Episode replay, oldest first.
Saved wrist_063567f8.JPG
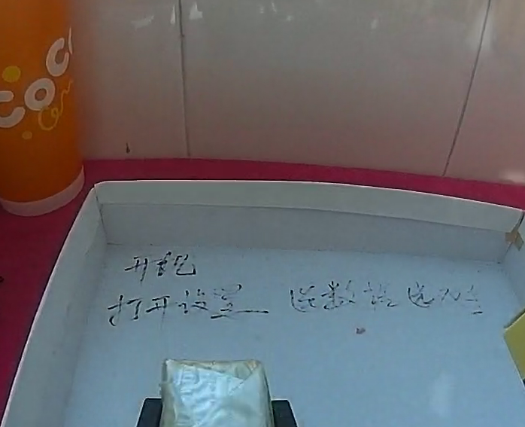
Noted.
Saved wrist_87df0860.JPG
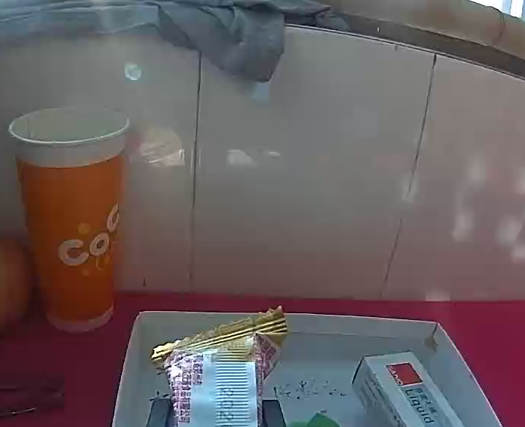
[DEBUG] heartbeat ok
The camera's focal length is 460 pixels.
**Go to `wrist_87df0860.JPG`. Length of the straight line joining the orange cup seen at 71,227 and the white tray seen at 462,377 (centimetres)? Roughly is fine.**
31cm

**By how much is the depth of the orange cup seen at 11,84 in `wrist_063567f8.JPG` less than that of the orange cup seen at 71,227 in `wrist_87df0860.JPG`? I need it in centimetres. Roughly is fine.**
10cm

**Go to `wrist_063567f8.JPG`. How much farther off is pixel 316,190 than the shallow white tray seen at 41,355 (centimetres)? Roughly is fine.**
8cm

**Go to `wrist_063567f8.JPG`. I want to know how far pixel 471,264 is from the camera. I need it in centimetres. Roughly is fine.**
26cm

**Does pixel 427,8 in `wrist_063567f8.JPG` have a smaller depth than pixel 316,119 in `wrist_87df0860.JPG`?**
Yes

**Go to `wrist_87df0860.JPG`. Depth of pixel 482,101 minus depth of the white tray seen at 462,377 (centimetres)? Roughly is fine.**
8cm

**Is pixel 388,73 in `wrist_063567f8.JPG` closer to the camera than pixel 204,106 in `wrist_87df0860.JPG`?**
Yes

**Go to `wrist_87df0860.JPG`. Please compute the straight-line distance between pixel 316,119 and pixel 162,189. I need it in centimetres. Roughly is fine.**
14cm

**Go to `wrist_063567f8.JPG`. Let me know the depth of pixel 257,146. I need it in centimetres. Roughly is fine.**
32cm

